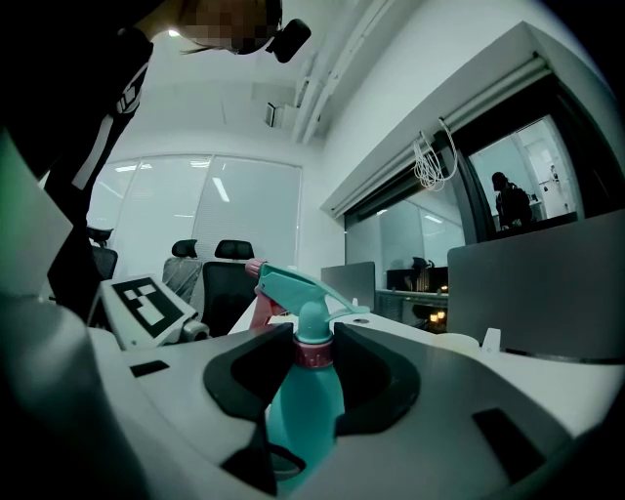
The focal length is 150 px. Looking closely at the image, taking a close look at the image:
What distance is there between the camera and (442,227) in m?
0.881

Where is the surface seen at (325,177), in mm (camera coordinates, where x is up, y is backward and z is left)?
(898, -1653, -138)

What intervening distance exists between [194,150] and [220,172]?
0.534 metres

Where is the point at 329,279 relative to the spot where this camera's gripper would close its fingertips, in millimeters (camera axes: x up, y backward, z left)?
(-164, -1049, -129)

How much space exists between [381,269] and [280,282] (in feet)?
5.112

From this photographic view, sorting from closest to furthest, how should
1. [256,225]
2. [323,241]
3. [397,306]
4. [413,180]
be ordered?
1. [413,180]
2. [397,306]
3. [256,225]
4. [323,241]

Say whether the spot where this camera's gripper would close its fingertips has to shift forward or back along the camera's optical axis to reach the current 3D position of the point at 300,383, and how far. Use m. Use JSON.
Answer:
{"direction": "back", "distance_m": 0.020}

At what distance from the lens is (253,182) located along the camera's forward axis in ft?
5.120

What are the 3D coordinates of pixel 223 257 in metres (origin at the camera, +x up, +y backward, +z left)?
(-0.043, -1.178, 0.797)

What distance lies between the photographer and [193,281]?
3.297 ft

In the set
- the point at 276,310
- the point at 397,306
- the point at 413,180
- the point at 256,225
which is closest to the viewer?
the point at 276,310

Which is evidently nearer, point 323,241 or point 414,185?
point 414,185

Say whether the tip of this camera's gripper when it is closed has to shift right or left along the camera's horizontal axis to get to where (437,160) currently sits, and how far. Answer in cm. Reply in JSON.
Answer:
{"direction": "right", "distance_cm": 67.2}

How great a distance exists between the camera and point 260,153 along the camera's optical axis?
1607mm

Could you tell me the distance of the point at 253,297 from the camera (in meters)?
1.195

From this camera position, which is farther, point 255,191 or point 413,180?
point 255,191

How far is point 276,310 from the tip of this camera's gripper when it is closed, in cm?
2.3

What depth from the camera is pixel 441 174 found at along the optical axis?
57.1 cm

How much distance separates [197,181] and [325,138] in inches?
69.83

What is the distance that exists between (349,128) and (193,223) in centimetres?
184.1

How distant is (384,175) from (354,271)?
0.770 meters

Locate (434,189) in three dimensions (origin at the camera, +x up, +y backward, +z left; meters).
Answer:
(0.352, -0.663, -0.675)

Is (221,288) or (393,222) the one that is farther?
(393,222)

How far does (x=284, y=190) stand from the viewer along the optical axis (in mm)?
1667

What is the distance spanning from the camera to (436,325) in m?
0.950

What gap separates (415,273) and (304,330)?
4.795ft

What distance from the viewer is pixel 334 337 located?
9.6 centimetres
